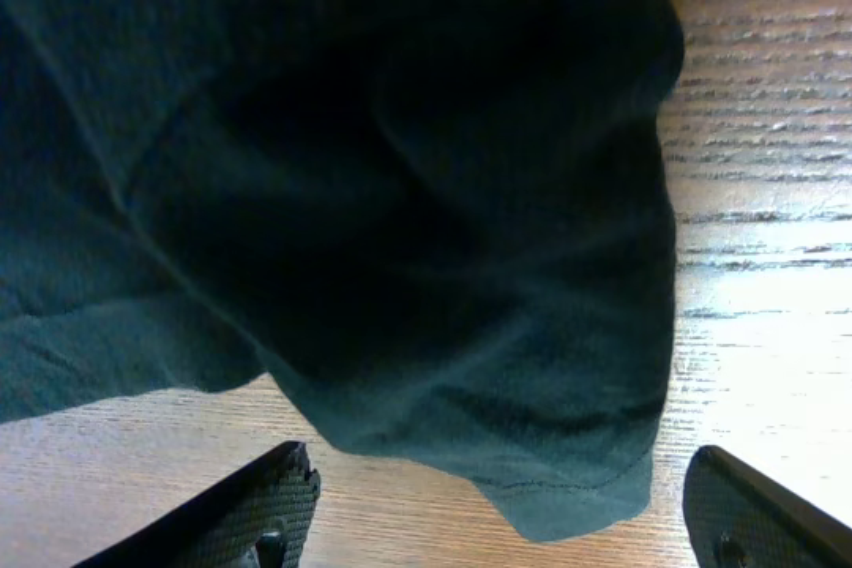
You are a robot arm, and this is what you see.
<question>Is the dark cloth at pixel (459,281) within 1.7 cm of the gripper's line of approach? Yes or no?</question>
<answer>No</answer>
<question>distance camera the dark cloth</question>
<answer>About 8.2 cm</answer>
